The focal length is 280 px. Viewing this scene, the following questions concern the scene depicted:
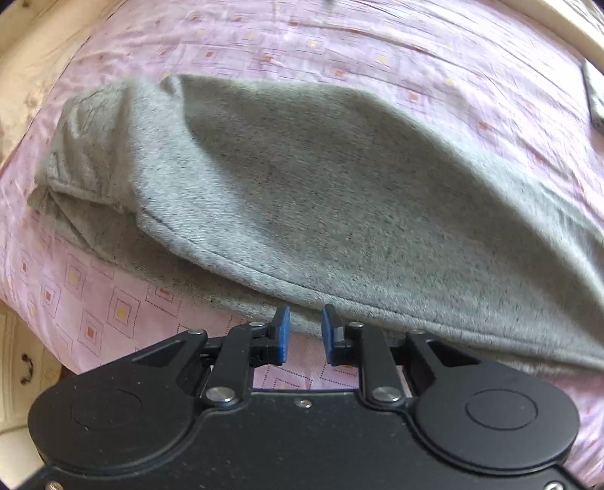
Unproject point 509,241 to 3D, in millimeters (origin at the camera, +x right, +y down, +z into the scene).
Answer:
(174, -7, 195)

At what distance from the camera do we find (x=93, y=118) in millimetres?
222

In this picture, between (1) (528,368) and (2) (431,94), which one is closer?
(1) (528,368)

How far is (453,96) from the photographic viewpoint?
0.26m

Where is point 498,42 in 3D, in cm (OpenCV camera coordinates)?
(32.6, -34.8, 29.3)

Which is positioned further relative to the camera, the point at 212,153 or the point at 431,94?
the point at 431,94

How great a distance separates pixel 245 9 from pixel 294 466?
1.642 feet

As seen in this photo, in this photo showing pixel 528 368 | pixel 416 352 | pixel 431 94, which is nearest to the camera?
pixel 416 352

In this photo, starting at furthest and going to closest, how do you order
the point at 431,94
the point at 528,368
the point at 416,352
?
the point at 431,94 > the point at 528,368 > the point at 416,352

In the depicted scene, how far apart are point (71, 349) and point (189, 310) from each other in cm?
17.4

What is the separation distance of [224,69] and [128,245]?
0.747 feet

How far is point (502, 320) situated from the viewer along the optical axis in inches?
7.06

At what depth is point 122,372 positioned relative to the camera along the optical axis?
0.199 ft

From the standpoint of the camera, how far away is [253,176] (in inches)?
8.35

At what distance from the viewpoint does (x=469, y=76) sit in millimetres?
270

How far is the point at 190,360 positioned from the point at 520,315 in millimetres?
240

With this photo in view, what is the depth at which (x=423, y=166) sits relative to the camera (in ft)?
0.64

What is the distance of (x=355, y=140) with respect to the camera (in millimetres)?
203

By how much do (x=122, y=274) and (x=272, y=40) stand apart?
0.33m

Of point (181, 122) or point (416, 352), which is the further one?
point (181, 122)

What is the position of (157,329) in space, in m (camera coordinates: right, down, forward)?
(-0.133, 0.072, 0.223)

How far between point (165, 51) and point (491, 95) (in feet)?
1.47

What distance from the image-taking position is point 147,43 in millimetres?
306
